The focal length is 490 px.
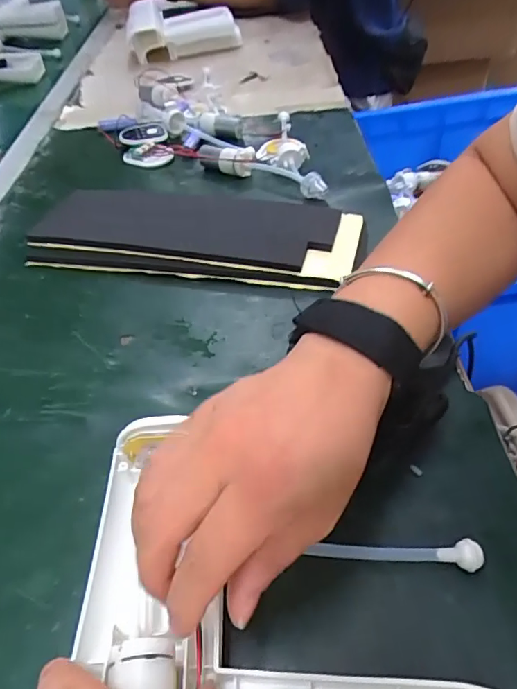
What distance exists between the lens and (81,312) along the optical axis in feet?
1.306

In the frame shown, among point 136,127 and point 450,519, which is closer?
point 450,519

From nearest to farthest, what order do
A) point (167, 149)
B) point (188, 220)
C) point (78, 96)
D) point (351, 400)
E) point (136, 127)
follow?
point (351, 400), point (188, 220), point (167, 149), point (136, 127), point (78, 96)

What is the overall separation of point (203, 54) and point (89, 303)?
2.114ft

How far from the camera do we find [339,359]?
215 millimetres

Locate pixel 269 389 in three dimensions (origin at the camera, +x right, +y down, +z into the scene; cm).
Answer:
(0.4, 1.9, 20.4)

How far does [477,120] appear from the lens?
2.547ft

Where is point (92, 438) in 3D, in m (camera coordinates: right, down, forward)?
(-0.105, 0.059, 0.307)

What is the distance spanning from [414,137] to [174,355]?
0.619 metres

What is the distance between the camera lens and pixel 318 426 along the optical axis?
18.8cm

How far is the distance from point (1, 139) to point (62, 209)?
0.576m

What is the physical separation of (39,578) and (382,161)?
0.745 metres

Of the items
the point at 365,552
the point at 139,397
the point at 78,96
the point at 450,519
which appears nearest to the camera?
the point at 365,552

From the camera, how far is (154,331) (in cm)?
38.0

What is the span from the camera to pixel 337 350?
0.720 feet

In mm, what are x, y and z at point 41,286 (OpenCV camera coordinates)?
(-189, -50, 423)

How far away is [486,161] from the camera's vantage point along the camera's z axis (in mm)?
302

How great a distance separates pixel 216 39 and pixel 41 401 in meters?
0.737

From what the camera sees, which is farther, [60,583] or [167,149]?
[167,149]

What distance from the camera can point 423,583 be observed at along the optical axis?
240 millimetres

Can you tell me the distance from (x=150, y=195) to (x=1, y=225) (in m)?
0.152

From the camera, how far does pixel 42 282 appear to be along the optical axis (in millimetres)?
426
